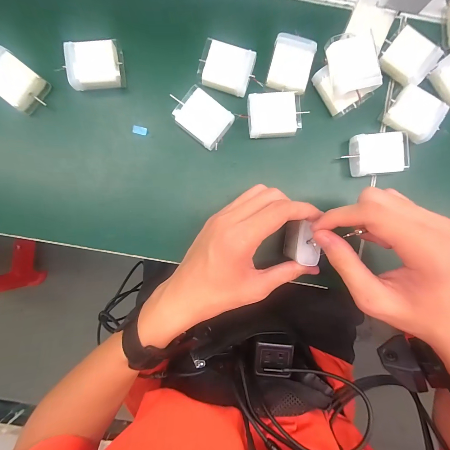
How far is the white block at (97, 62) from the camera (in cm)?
24.1
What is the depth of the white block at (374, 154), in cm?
24.8
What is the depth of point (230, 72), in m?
0.235
